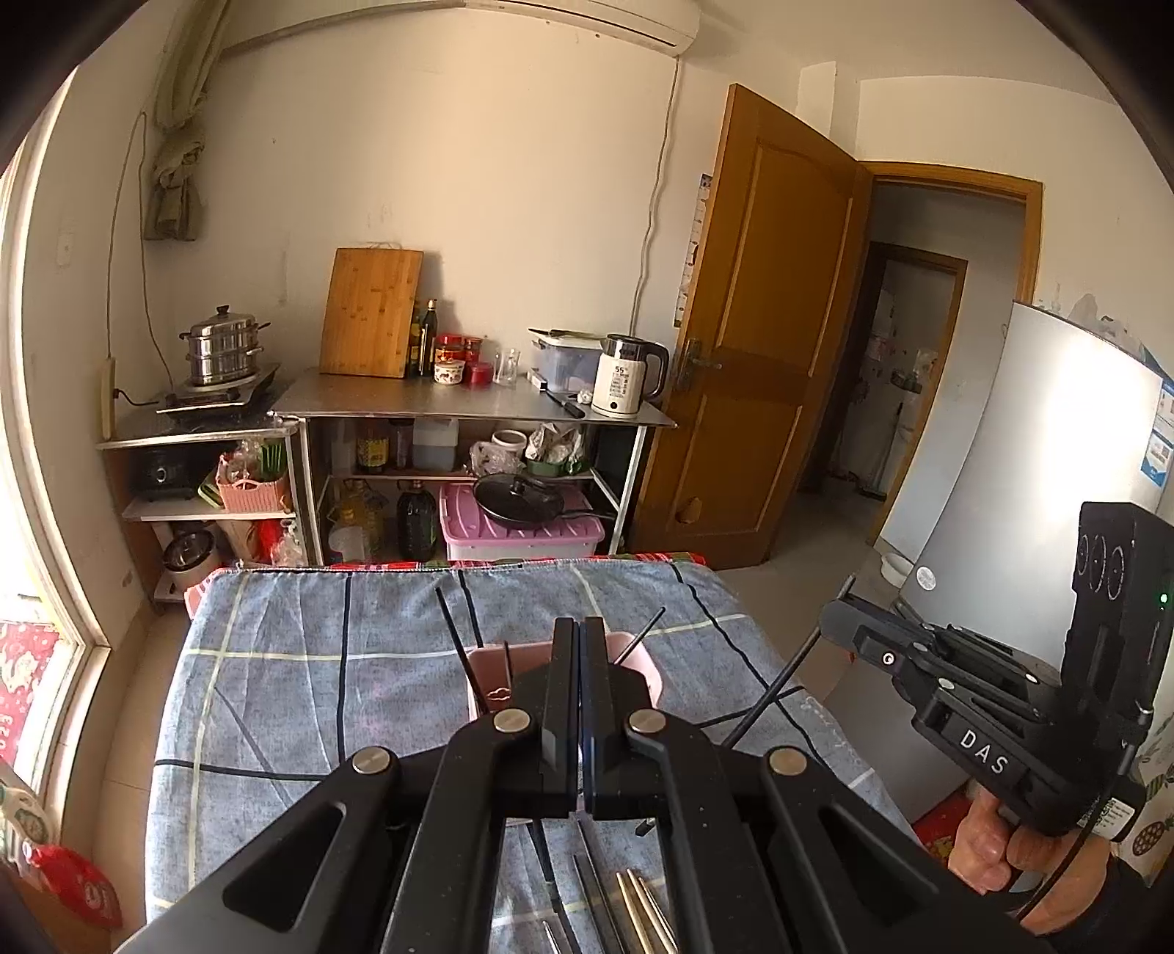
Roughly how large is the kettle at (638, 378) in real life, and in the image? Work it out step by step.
True size ≈ 21.4 cm
Opposite edges: (596, 372), (665, 383)
Size in the image = √((665 − 596)² + (383 − 372)²) = 70 px
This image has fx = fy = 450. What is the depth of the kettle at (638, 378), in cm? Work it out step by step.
Depth = focal length × true size / size in the image = 450 × 21.4 / 70 = 137.6 cm
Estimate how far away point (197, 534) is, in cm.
112.5
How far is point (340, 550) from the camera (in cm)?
139.5
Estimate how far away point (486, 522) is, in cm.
145.4
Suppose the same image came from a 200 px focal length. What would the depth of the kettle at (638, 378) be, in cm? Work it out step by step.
Depth = focal length × true size / size in the image = 200 × 21.4 / 70 = 61.1 cm
